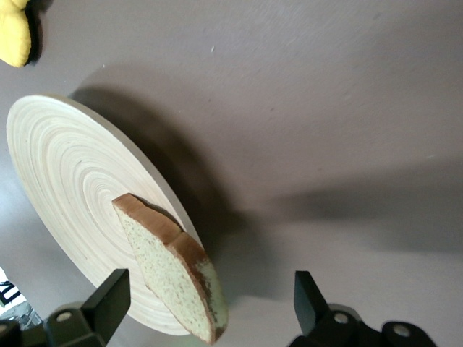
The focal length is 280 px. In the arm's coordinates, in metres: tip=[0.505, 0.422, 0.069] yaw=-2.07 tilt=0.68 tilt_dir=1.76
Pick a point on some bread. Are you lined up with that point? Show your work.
Bread: at (177, 269)
Going straight down, the gripper lands at: (267, 211)
Gap right in the picture ≈ -0.042 m
Gap up in the picture ≈ -0.030 m
Picture right, in the arm's axes = (cos(yaw), sin(yaw)) = (cos(-2.07), sin(-2.07)) = (-0.479, -0.878)
Picture up, in the arm's axes = (-sin(yaw), cos(yaw)) = (0.878, -0.479)
Move = gap right × picture right + gap up × picture up = -0.042 × (-0.479, -0.878) + (-0.030) × (0.878, -0.479) = (-0.006, 0.051) m
Goal = tip + move = (0.505, 0.422) + (-0.006, 0.051) = (0.499, 0.473) m
Distance to move = √((-0.006)² + 0.051²) = 0.051 m
Lined up (within 0.02 m)? 0.051 ≥ 0.02, so no
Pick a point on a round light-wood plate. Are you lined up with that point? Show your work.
Round light-wood plate: at (74, 162)
Going straight down, the gripper lands at: (267, 211)
Gap right in the picture ≈ -0.225 m
Gap up in the picture ≈ -0.008 m (measured parallel to the ground, though from here the point appears above the landing spot)
Picture right, in the arm's axes = (cos(yaw), sin(yaw)) = (cos(-2.07), sin(-2.07)) = (-0.479, -0.878)
Picture up, in the arm's axes = (-sin(yaw), cos(yaw)) = (0.878, -0.479)
Move = gap right × picture right + gap up × picture up = -0.225 × (-0.479, -0.878) + (-0.008) × (0.878, -0.479) = (0.101, 0.201) m
Goal = tip + move = (0.505, 0.422) + (0.101, 0.201) = (0.606, 0.623) m
Distance to move = √(0.101² + 0.201²) = 0.225 m
Lined up (within 0.02 m)? 0.225 ≥ 0.02, so no
